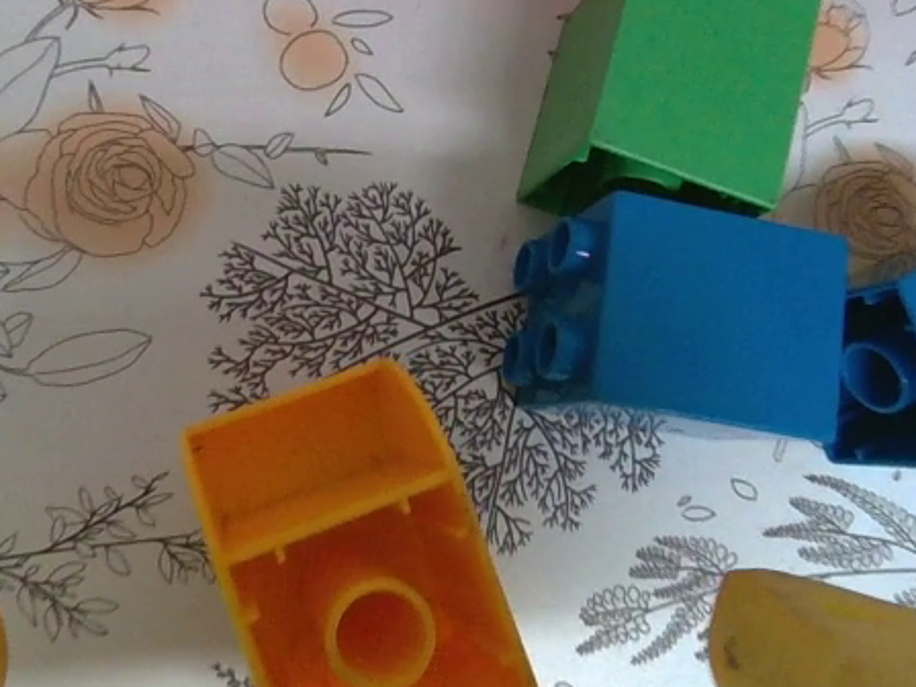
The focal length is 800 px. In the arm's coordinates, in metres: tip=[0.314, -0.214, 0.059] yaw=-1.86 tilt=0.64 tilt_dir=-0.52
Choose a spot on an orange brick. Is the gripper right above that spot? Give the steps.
Orange brick: at (364, 622)
Where the gripper would land: (353, 615)
Offset right in the picture ≈ 0.002 m
Offset up in the picture ≈ -0.001 m
Picture right, in the arm's axes = (cos(yaw), sin(yaw)) = (cos(-1.86), sin(-1.86)) = (-0.285, -0.958)
Picture up, in the arm's axes = (-sin(yaw), cos(yaw)) = (0.958, -0.285)
Move = offset right × picture right + offset up × picture up = 0.002 × (-0.285, -0.958) + (-0.001) × (0.958, -0.285) = (-0.002, -0.002) m
Goal = tip + move = (0.314, -0.214) + (-0.002, -0.002) = (0.312, -0.216) m
Length of the move = √((-0.002)² + (-0.002)²) = 0.003 m
Lined up (within 0.02 m)? 0.003 < 0.02, so yes
